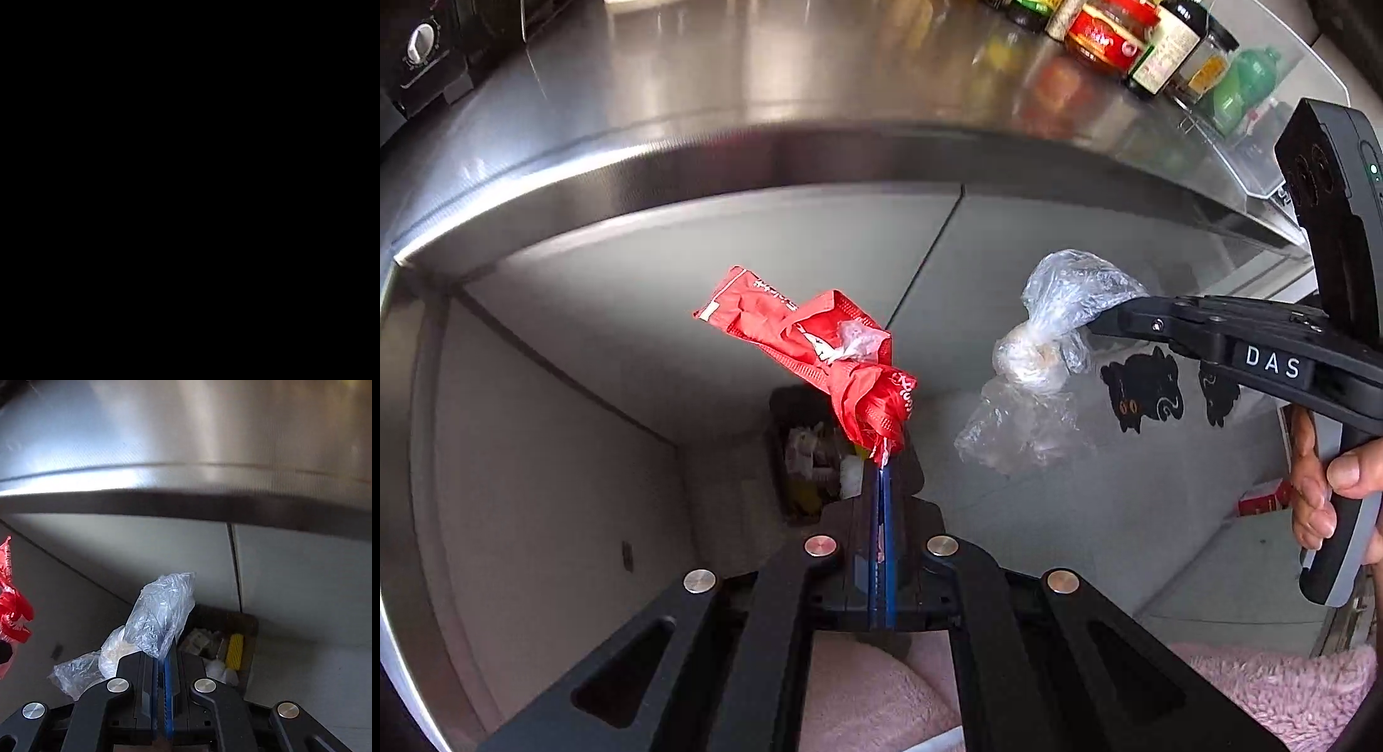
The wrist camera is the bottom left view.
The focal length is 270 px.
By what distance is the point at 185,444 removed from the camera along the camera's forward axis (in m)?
0.166

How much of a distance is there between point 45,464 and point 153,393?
115mm

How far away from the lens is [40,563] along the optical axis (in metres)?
0.472

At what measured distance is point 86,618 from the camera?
641 mm

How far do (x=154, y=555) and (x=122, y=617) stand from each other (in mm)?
522

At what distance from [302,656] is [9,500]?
876 mm

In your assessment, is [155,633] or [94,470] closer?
[155,633]

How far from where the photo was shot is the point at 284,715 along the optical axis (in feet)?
0.210

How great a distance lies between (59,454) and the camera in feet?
0.657

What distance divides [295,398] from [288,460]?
0.231ft

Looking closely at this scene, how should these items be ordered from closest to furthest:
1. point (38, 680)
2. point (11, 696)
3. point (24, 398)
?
point (24, 398) → point (11, 696) → point (38, 680)

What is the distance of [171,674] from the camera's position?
0.088m

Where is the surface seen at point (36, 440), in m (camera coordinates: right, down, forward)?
(-0.152, -0.133, 0.225)

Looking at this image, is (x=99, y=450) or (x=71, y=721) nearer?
(x=71, y=721)

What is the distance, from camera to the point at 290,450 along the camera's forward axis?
146 millimetres

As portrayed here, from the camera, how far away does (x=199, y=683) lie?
0.080 m

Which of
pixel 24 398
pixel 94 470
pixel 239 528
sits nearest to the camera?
pixel 94 470

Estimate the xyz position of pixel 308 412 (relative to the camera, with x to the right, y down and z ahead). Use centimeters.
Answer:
(9.1, -10.9, 15.5)

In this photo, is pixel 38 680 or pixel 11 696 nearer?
pixel 11 696

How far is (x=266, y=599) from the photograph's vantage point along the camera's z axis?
435 mm

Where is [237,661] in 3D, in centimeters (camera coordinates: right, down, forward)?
(12.6, 22.9, 60.9)

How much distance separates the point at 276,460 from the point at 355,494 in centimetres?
5.2

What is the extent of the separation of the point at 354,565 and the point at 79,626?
0.600 metres
